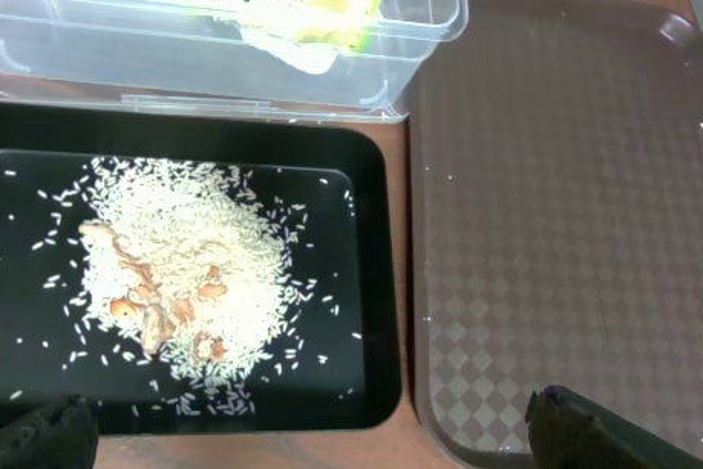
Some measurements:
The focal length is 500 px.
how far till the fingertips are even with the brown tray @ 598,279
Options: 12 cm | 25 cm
25 cm
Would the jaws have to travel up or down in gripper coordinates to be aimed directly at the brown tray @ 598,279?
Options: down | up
down
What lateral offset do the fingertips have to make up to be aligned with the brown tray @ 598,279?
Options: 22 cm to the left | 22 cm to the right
22 cm to the right
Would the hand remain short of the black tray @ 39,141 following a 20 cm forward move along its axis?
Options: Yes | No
Yes
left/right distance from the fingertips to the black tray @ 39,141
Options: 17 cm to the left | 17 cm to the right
17 cm to the left
